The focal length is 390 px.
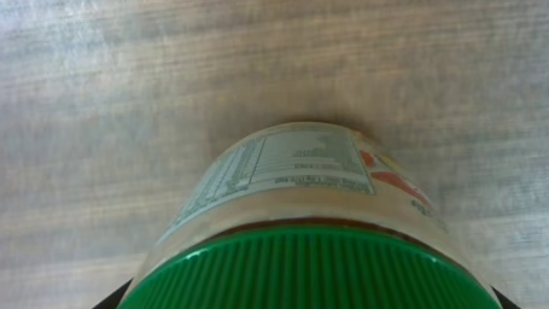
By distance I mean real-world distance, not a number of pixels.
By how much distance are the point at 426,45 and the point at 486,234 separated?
0.06 metres

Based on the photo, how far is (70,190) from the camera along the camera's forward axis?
0.12m

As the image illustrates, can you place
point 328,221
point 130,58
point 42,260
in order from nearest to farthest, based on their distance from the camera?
point 328,221 → point 130,58 → point 42,260

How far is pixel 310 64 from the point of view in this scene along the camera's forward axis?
0.345 feet

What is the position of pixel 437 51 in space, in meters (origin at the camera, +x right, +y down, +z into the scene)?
(0.044, -0.028, 0.101)

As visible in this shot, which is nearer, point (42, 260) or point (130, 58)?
point (130, 58)

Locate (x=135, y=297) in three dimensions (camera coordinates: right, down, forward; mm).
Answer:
(-22, 23, 66)

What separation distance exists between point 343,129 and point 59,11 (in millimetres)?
82

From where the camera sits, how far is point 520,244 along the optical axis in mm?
118

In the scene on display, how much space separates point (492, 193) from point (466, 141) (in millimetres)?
19

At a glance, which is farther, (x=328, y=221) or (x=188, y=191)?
(x=188, y=191)

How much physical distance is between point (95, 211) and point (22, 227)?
25mm

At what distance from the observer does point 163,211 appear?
0.407ft

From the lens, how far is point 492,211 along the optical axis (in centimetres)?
11.5

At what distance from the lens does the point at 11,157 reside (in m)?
0.12

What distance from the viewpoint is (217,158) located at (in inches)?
4.47

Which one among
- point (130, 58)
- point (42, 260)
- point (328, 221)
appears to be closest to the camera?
point (328, 221)

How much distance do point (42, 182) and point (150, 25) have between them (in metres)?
0.06

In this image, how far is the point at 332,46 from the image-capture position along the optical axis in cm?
10.3

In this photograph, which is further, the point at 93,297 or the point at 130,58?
the point at 93,297

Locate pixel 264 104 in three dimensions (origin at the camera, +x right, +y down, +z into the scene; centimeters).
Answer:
(-0.2, -1.4, 11.0)

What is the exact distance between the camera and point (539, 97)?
0.336ft

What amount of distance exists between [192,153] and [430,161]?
70 mm
